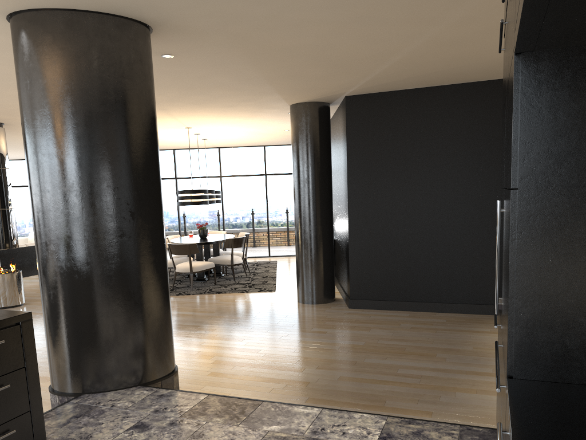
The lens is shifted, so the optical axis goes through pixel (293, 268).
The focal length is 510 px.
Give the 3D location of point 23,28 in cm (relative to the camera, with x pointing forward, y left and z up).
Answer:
(318, 170, 151)

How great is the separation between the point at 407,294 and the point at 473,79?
263cm

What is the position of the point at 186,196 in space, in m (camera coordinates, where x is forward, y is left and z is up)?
(8.58, 1.80, 1.22)

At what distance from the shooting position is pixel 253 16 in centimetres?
343

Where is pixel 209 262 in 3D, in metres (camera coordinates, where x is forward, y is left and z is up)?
(8.72, 1.45, 0.11)

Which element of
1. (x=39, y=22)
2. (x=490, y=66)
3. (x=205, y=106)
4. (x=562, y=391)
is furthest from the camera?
(x=205, y=106)

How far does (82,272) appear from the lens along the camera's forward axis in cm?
339

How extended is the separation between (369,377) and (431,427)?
1.40m

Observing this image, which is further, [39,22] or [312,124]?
[312,124]

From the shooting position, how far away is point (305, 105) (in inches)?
264

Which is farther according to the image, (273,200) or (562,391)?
(273,200)

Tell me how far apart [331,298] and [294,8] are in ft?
14.5

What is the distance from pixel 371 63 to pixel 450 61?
2.49 ft

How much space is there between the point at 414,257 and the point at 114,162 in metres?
4.06

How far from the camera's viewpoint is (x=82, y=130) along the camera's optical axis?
3.28 meters

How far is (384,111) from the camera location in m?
6.22

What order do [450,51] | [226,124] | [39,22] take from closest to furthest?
[39,22], [450,51], [226,124]

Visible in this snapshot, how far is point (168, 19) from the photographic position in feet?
11.2

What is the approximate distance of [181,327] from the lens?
240 inches

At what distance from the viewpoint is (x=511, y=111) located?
52.9 inches

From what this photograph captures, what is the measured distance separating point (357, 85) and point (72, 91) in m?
3.45

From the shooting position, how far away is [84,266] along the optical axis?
11.1 ft

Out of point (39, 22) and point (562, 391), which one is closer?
point (562, 391)
